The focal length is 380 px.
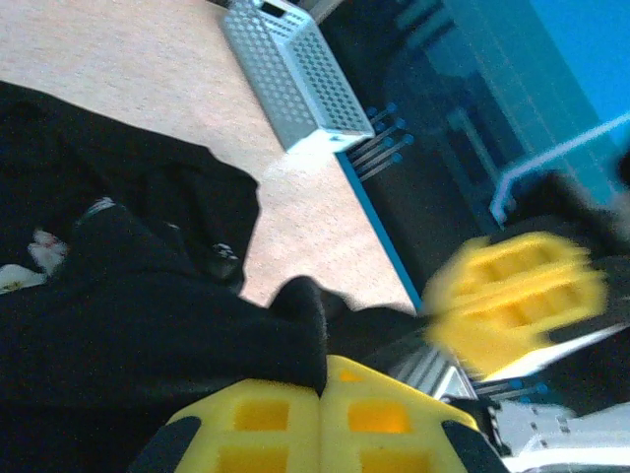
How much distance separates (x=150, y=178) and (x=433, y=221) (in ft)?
1.79

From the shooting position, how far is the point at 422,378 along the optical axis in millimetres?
658

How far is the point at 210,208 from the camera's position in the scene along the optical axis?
42.8cm

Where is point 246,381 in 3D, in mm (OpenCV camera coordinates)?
(-14, 29, 76)

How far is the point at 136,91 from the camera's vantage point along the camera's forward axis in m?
0.46

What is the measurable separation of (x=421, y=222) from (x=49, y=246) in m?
0.64

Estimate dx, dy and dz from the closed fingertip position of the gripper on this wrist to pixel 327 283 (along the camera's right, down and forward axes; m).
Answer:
(0.017, 0.036, 0.481)

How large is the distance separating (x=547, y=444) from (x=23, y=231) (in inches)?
20.82

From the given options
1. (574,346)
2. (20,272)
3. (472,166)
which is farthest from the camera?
(472,166)

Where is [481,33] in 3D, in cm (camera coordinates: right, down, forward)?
(28.9, -35.1, 65.7)

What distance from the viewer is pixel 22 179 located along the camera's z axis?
30.6 centimetres

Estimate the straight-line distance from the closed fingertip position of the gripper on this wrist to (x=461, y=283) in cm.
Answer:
8.2

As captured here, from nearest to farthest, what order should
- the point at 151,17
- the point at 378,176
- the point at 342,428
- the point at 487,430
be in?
the point at 342,428 < the point at 487,430 < the point at 151,17 < the point at 378,176

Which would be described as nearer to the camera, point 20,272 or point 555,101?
point 20,272

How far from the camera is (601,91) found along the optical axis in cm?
58.5

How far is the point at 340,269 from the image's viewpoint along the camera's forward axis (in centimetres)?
61.7

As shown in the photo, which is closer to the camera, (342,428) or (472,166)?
(342,428)

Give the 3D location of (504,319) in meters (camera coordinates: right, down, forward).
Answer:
(0.072, 0.032, 0.145)

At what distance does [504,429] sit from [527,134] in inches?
18.62

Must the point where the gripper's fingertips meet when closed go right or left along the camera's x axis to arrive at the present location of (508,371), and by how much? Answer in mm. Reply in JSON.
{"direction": "right", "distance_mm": 76}

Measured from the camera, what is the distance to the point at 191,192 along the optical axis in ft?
1.39

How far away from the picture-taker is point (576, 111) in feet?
1.99

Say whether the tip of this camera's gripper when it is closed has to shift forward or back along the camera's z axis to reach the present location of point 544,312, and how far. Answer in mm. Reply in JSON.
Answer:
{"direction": "forward", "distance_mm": 50}

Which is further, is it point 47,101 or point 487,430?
point 487,430

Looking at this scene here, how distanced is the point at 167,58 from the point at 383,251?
494mm

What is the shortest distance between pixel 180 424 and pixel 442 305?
109 mm

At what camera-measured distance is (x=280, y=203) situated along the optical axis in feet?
1.89
